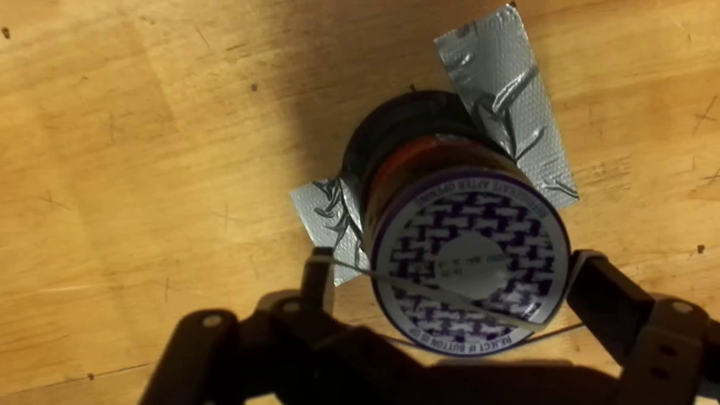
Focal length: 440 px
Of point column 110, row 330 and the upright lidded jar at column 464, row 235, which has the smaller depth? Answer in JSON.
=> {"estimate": "upright lidded jar at column 464, row 235"}
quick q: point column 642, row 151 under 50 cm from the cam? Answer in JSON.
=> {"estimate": true}
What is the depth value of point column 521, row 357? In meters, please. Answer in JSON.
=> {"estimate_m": 0.320}
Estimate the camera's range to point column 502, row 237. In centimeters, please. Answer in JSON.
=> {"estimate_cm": 13.4}
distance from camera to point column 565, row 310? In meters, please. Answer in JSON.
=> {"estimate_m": 0.305}
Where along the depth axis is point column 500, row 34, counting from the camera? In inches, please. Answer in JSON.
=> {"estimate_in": 9.7}
